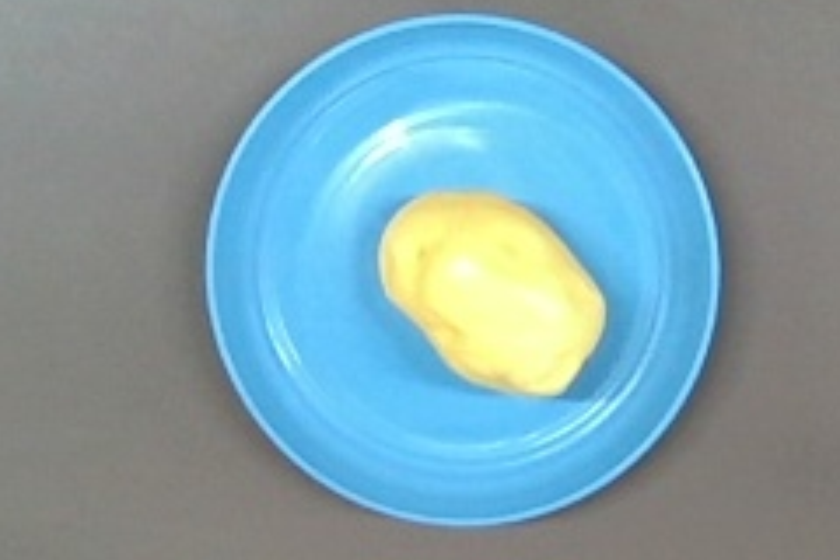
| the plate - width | 198 millimeters |
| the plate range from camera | 527 millimeters |
